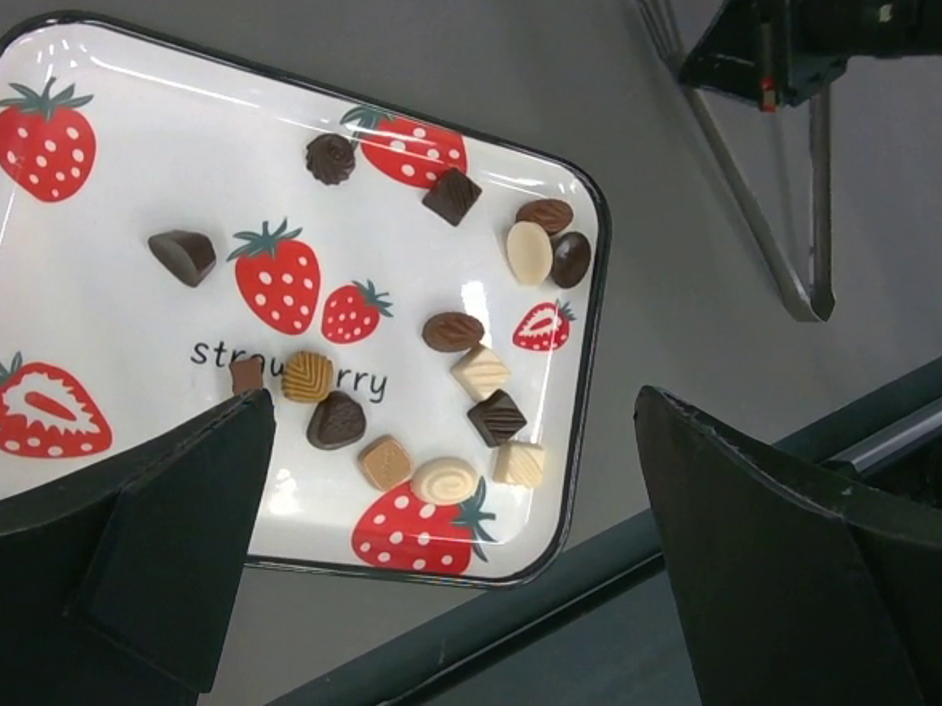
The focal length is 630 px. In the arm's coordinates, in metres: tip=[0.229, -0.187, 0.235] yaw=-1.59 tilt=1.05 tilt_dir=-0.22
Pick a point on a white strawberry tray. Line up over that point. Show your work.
White strawberry tray: pixel (72, 353)
Going straight down, the gripper lands at: (338, 409)
Gap right in the picture: about -0.134 m
Gap up in the picture: about 0.028 m
Picture right, in the arm's axes = (cos(yaw), sin(yaw)) = (cos(-1.59), sin(-1.59)) = (-0.019, -1.000)
Picture up, in the arm's axes = (-sin(yaw), cos(yaw)) = (1.000, -0.019)
Move = gap right * picture right + gap up * picture up = -0.134 * (-0.019, -1.000) + 0.028 * (1.000, -0.019) = (0.031, 0.133) m
New position = tip + move = (0.229, -0.187) + (0.031, 0.133) = (0.260, -0.054) m
Length of the move = sqrt(0.031^2 + 0.133^2) = 0.137 m
Already lined up (within 0.02 m)? 0.137 >= 0.02, so no
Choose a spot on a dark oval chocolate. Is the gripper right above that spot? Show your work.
Dark oval chocolate: pixel (571, 266)
Going straight down, the gripper lands at: (338, 409)
Gap right in the picture: about 0.141 m
Gap up in the picture: about 0.088 m
Picture right, in the arm's axes = (cos(yaw), sin(yaw)) = (cos(-1.59), sin(-1.59)) = (-0.019, -1.000)
Picture up, in the arm's axes = (-sin(yaw), cos(yaw)) = (1.000, -0.019)
Move = gap right * picture right + gap up * picture up = 0.141 * (-0.019, -1.000) + 0.088 * (1.000, -0.019) = (0.085, -0.143) m
New position = tip + move = (0.229, -0.187) + (0.085, -0.143) = (0.314, -0.330) m
Length of the move = sqrt(0.085^2 + (-0.143)^2) = 0.166 m
Lined up (within 0.02 m)? 0.166 >= 0.02, so no
